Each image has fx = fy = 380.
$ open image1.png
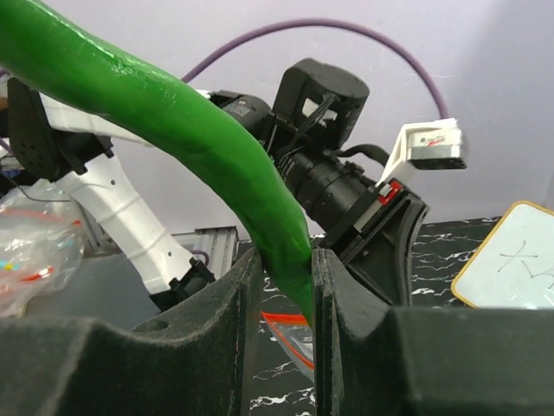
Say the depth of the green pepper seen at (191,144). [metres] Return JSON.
{"value_m": 0.093}

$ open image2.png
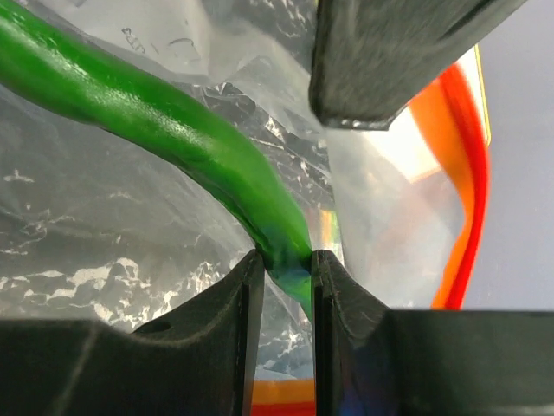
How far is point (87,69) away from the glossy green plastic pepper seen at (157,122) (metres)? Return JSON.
{"value_m": 0.017}

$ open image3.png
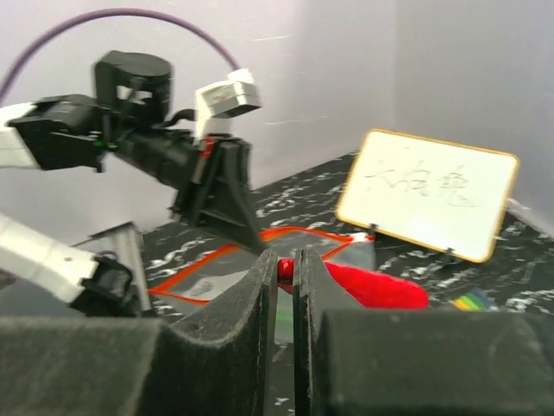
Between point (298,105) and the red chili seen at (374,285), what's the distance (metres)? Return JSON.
{"value_m": 0.737}

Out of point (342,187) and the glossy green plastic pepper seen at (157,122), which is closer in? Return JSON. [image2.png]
{"value": "glossy green plastic pepper seen at (157,122)"}

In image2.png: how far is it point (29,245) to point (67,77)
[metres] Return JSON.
{"value_m": 0.229}

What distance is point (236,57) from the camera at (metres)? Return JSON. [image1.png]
{"value_m": 0.680}

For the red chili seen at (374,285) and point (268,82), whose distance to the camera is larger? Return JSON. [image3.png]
{"value": "point (268,82)"}

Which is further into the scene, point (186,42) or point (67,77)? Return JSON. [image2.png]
{"value": "point (186,42)"}

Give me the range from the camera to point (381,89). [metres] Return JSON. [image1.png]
{"value_m": 0.702}

